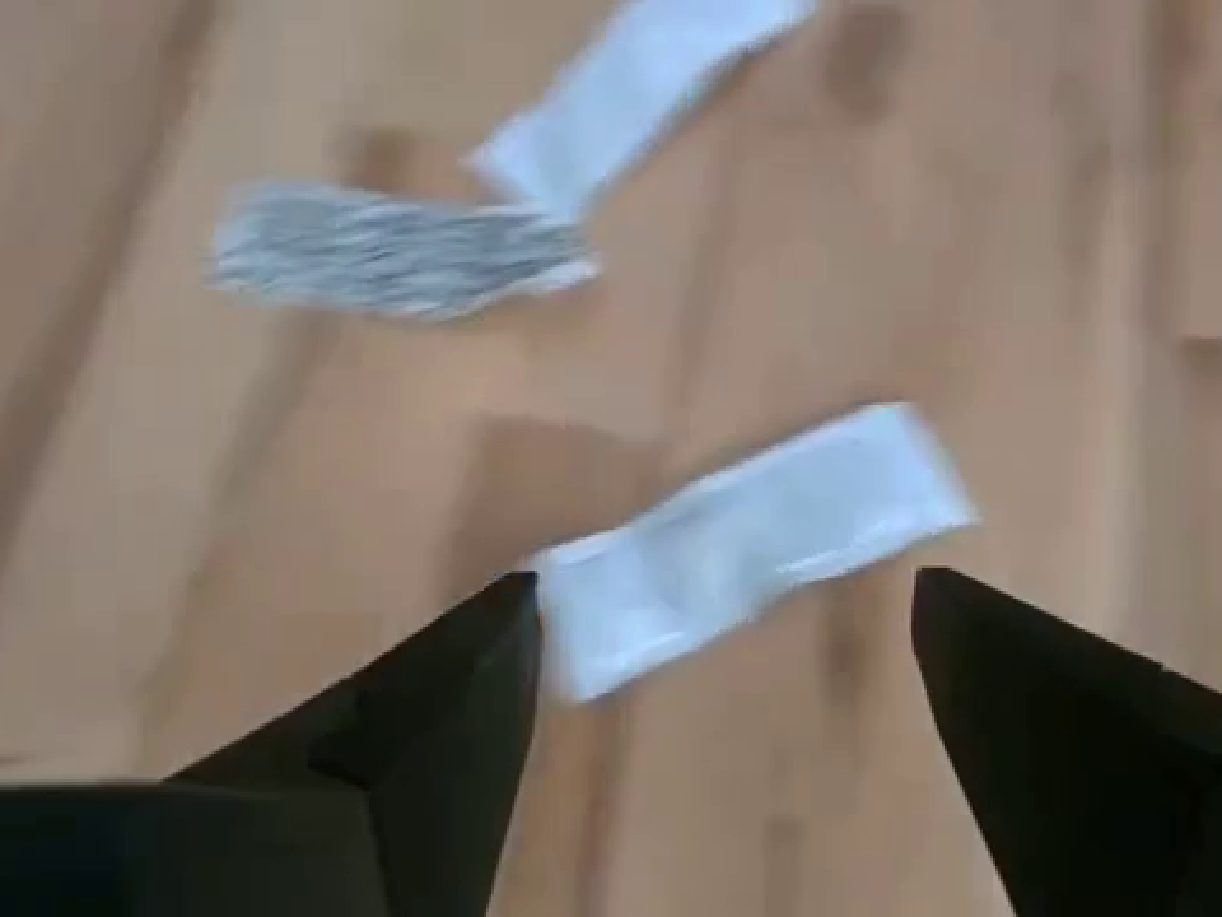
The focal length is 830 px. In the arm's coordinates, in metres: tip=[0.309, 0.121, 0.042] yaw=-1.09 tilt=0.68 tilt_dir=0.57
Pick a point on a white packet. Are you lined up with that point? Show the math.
White packet: pixel (749, 546)
Where the gripper would land if lowered straight down: (736, 638)
Gap right in the image ≈ 0.003 m
Gap up in the image ≈ 0.016 m
Image right, in the arm's axes = (cos(yaw), sin(yaw)) = (cos(-1.09), sin(-1.09)) = (0.462, -0.887)
Image up, in the arm's axes = (-sin(yaw), cos(yaw)) = (0.887, 0.462)
Move = gap right × image right + gap up × image up = 0.003 × (0.462, -0.887) + 0.016 × (0.887, 0.462) = (0.016, 0.005) m
Goal = tip + move = (0.309, 0.121) + (0.016, 0.005) = (0.325, 0.126) m
Distance to move = √(0.016² + 0.005²) = 0.017 m
Lined up (within 0.02 m)? 0.017 < 0.02, so yes
